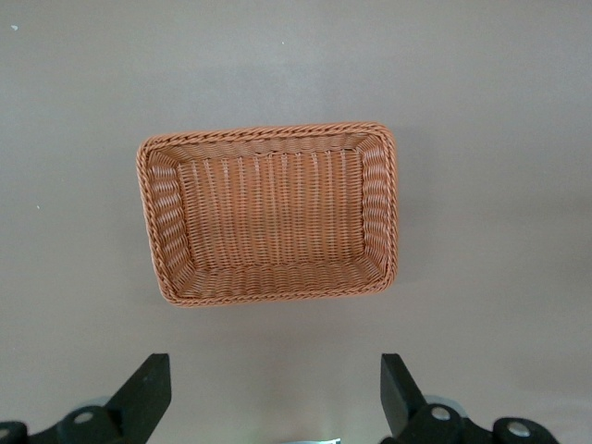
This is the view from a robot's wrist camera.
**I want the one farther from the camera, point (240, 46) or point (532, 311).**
Point (532, 311).

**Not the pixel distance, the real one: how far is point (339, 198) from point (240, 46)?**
256 millimeters.

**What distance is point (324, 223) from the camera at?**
555 millimeters.

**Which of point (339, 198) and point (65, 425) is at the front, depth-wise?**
Point (65, 425).

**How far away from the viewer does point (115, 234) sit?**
547 millimeters.

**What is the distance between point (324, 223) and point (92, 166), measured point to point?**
353 millimeters.

